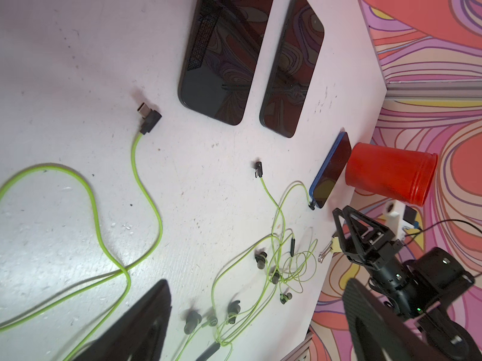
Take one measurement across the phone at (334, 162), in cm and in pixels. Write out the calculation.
Actual span ≈ 14.6 cm
Endpoints: (314, 201), (348, 138)
Span in the image = √((348 - 314)² + (201 - 138)²) = 72 px
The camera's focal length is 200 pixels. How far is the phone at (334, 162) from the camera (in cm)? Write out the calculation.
Depth = focal length · actual span / span in the image = 200 · 14.6 / 72 = 40.6 cm
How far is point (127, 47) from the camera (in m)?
0.142
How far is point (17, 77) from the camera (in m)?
0.112
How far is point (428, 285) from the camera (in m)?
0.351
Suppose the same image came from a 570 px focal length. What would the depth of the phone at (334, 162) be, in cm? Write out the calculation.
Depth = focal length · actual span / span in the image = 570 · 14.6 / 72 = 115.6 cm
